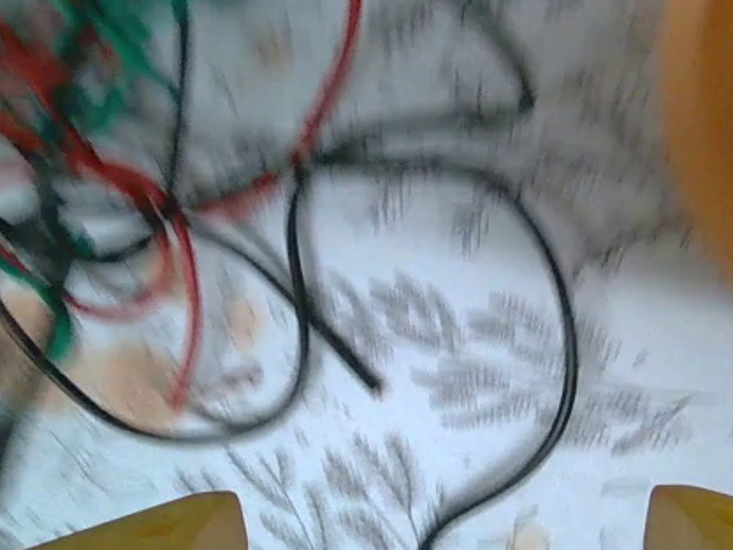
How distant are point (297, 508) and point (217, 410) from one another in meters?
0.037

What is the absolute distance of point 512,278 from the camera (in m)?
0.170

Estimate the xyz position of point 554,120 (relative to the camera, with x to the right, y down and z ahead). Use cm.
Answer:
(4.5, -3.7, 16.1)

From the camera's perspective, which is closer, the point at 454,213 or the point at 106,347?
the point at 454,213

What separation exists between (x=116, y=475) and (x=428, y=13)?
16.5 centimetres

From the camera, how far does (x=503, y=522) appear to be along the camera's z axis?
178mm

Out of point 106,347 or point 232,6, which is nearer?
point 232,6

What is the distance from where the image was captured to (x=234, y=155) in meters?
0.193

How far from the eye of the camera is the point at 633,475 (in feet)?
0.542

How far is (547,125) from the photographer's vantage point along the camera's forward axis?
6.38 inches

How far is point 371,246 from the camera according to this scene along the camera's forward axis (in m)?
0.182

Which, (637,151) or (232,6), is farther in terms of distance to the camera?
(232,6)

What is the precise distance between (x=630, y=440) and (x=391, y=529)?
70mm

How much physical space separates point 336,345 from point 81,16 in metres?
0.119

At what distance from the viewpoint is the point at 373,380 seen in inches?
7.33

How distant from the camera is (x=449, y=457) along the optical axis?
0.182 metres

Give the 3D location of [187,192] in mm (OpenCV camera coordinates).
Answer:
(-50, -23, 199)

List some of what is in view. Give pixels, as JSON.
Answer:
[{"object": "loose black cable", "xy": [563, 419]}]
